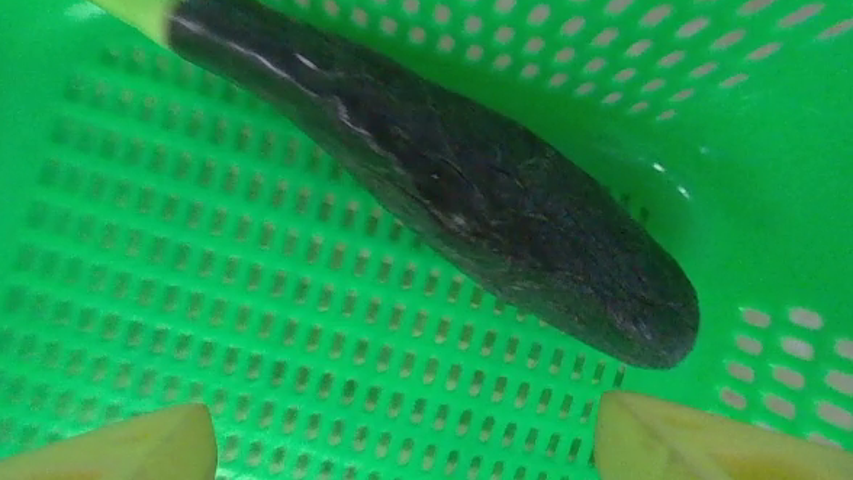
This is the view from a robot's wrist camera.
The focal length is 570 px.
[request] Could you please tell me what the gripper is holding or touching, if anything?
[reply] The gripper does not appear to be holding anything, as its fingers are open.
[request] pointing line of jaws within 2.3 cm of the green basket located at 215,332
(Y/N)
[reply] N.
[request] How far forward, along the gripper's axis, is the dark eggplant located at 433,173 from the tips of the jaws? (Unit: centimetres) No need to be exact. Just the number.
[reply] 4
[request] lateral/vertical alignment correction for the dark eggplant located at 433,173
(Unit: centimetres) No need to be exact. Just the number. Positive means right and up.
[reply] (+1, +3)
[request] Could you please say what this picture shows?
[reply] A long, dark eggplant with a pale green end lies in a green plastic basket full of holes, with two yellowish gripper fingers at the bottom edge.
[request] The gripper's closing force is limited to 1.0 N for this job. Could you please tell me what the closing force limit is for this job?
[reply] 1.0 N
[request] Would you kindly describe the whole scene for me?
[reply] The view looks into a bright green plastic basket with rows of small openings. A dark, shiny, wrinkled eggplant lies diagonally across it, with its pale green end at the upper left. Two yellowish gripper fingers reach in from the bottom left and bottom right corners.
